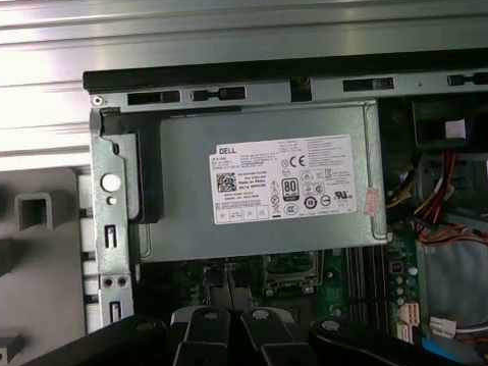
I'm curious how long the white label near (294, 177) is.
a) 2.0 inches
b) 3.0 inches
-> b) 3.0 inches
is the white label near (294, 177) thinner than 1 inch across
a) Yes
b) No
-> b) No
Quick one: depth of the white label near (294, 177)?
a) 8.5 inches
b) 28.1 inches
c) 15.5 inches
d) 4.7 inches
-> a) 8.5 inches
